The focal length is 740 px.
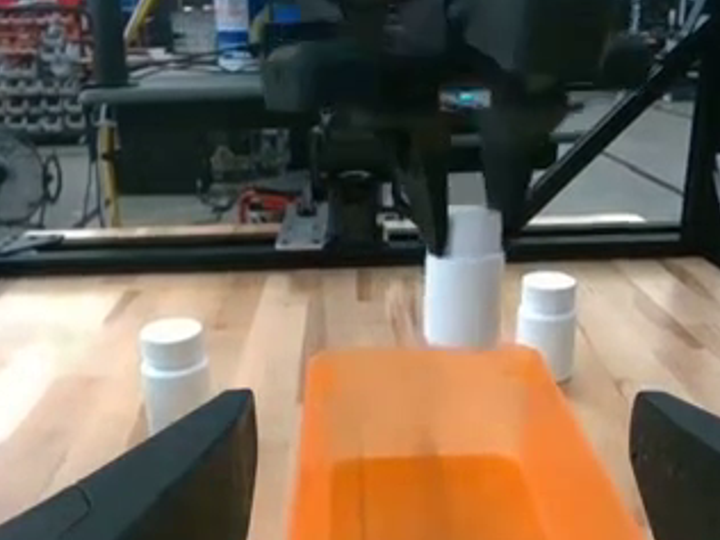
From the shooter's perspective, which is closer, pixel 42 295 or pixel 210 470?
pixel 210 470

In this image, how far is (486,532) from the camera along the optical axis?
364 millimetres

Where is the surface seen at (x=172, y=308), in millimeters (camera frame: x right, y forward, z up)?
(-170, 674, -36)

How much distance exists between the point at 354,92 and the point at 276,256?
47.0 centimetres

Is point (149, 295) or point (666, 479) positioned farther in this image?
point (149, 295)

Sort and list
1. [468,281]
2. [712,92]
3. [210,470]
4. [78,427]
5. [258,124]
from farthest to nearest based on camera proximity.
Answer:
[258,124] → [712,92] → [78,427] → [468,281] → [210,470]

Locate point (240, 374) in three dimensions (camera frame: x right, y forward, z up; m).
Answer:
(-0.089, 0.550, -0.078)

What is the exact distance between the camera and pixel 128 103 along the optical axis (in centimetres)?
107.0

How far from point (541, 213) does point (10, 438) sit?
578 mm

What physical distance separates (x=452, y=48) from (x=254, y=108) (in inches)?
29.86

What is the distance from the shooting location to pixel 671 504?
0.300 feet

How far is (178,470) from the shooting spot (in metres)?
0.078

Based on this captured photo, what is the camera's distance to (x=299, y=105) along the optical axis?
313 mm

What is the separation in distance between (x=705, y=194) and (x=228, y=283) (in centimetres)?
49.7

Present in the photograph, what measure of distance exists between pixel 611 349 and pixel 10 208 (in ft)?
11.849

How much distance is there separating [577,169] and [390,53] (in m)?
0.497

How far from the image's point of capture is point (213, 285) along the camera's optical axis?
0.722 meters

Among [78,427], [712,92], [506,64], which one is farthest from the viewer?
[712,92]

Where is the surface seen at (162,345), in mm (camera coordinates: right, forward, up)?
(-117, 440, -45)

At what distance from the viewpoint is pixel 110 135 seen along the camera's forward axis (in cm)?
110.8

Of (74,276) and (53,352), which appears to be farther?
(74,276)

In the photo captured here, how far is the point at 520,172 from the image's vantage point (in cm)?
37.0

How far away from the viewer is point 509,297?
0.678 metres
